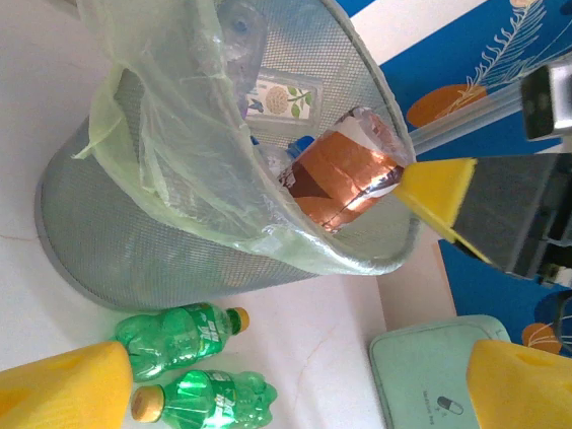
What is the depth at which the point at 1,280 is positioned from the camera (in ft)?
1.124

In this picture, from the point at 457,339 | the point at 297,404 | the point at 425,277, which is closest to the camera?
the point at 297,404

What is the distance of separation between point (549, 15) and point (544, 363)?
2.450 ft

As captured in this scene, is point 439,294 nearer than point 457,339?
No

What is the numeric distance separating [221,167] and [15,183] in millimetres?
291

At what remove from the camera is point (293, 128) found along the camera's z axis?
37.9cm

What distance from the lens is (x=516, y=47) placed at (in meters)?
0.683

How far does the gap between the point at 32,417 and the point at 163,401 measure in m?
0.347

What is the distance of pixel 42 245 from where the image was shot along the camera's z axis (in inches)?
14.77

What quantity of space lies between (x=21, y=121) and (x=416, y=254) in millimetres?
755

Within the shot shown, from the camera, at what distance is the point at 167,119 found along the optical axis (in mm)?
189

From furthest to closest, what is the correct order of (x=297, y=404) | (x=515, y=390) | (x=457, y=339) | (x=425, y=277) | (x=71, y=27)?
(x=425, y=277)
(x=457, y=339)
(x=297, y=404)
(x=71, y=27)
(x=515, y=390)

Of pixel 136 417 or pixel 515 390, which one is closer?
pixel 515 390

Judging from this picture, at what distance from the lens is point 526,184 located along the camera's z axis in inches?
7.14

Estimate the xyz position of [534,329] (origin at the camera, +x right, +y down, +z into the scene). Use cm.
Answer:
(44.9, 20.7, 70.6)

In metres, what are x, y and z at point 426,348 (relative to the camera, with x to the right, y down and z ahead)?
(0.235, 0.224, 0.660)

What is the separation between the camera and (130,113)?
251 millimetres

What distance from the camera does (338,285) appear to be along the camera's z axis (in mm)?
734

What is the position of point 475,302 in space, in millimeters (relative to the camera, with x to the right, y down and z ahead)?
(375, 175, 781)

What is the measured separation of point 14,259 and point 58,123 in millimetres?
156

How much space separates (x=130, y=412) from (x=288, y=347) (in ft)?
0.822

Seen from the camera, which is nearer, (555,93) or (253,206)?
(253,206)

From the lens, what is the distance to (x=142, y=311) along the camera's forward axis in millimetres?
404
